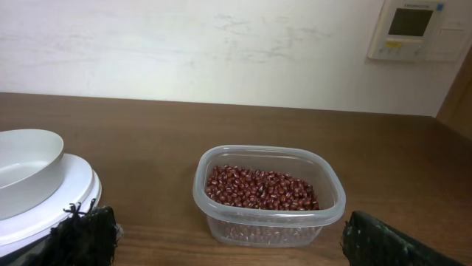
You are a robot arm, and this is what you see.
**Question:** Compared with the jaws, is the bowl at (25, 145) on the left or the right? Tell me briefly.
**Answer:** Left for the bowl at (25, 145).

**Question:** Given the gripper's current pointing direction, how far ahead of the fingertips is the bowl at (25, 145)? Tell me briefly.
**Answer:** 19.0 cm from the fingertips.

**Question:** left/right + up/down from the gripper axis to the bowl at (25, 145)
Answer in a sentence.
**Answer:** You'd move 26.2 cm to the left and 6.6 cm down.

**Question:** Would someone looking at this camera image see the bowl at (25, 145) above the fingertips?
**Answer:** Yes.

